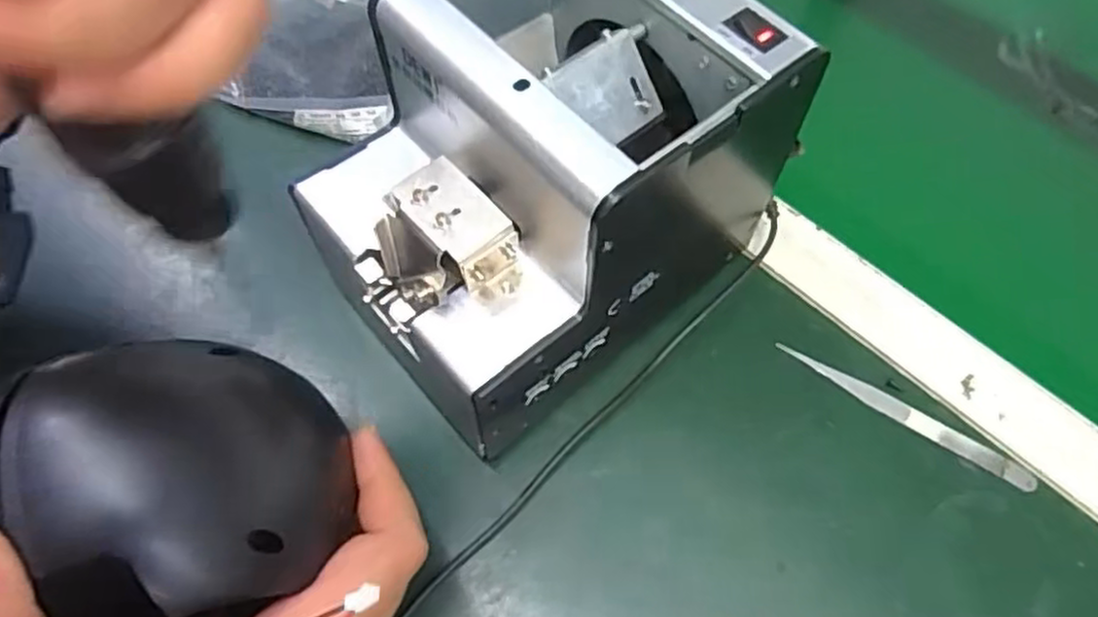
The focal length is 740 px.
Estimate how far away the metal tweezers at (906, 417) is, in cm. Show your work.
Opposite edges: (776, 346), (1038, 487)
Real size across the view: about 14.2 cm
Size in pixels = sqrt((1038 - 776)^2 + (487 - 346)^2) = 298 px
Depth = focal length * real size / size in pixels = 740 * 14.2 / 298 = 35.3 cm
